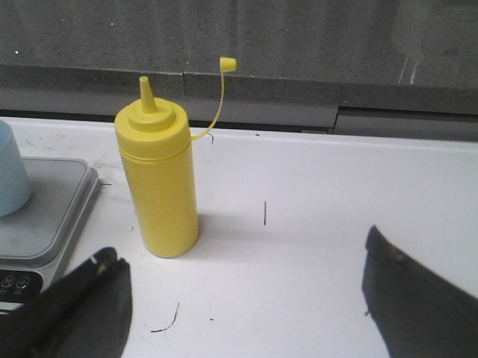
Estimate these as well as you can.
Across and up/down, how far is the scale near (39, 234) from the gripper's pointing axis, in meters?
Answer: 0.203 m to the left; 0.120 m down
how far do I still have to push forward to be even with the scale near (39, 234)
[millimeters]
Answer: 227 mm
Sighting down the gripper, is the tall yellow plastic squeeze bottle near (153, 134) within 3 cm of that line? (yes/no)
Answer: no
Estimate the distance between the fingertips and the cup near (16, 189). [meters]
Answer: 0.344 m
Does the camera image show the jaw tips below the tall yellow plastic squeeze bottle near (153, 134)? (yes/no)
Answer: yes
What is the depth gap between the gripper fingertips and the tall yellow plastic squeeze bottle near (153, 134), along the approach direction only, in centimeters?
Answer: 18.6 cm
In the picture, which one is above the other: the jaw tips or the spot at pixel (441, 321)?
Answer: the jaw tips
